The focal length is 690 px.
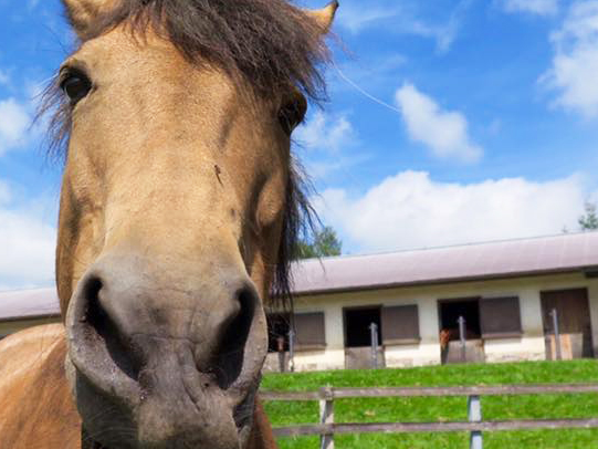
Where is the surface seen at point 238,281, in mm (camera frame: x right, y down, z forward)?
(-124, 115, 1399)

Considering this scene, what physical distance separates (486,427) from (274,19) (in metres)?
9.18

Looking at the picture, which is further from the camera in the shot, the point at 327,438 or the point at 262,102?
the point at 327,438

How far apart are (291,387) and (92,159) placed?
15.9m

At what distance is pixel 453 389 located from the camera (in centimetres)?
1039

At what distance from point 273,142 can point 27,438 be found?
1.62 m

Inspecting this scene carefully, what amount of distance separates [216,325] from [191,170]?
1.64ft

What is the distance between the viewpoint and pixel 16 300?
35.4 meters

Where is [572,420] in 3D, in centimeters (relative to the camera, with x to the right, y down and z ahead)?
(410, 296, 1070)

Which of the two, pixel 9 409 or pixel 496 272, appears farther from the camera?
pixel 496 272

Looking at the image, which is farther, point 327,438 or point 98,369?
point 327,438

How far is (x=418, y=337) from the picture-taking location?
25327 millimetres

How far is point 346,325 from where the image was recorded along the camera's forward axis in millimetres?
27251

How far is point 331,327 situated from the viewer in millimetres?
26316

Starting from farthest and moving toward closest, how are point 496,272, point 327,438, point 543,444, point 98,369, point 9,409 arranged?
point 496,272, point 543,444, point 327,438, point 9,409, point 98,369

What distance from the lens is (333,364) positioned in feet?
83.8

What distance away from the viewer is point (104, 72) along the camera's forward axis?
212 cm

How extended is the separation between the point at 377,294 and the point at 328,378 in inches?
344

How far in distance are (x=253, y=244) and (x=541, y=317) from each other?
23.8 meters

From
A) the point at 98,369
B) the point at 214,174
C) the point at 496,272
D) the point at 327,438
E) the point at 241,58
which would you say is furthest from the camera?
the point at 496,272

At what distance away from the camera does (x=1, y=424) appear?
3.58 meters

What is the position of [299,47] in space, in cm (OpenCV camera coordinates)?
(0, -59, 230)

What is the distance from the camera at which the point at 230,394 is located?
1298mm
